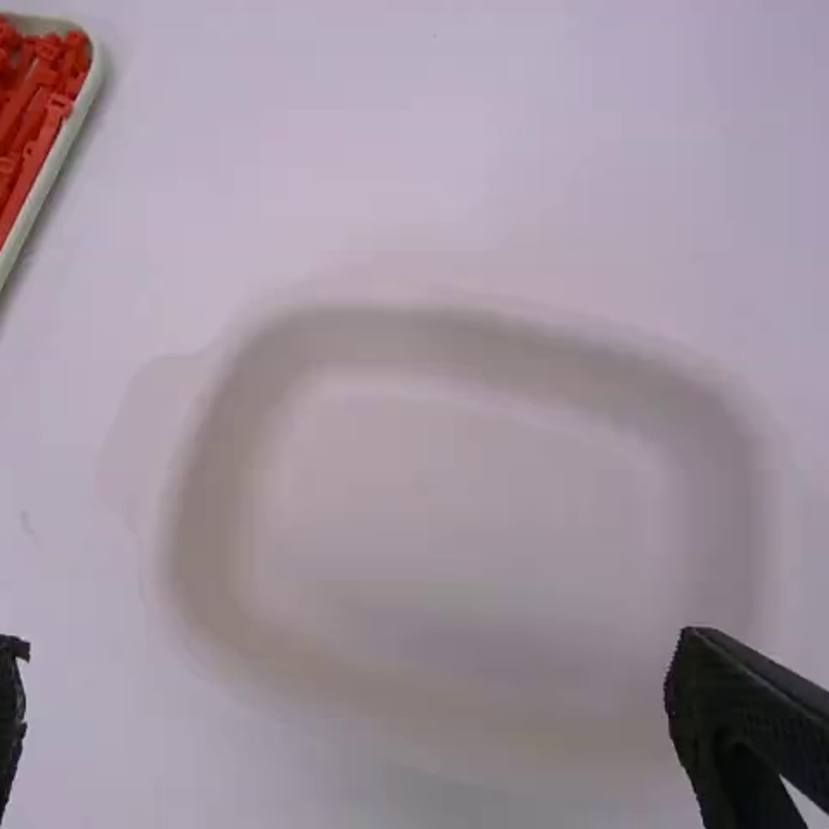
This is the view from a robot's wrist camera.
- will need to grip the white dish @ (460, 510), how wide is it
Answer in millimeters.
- Looks like 185 mm.
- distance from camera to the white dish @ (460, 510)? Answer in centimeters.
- Its depth is about 24.7 cm.
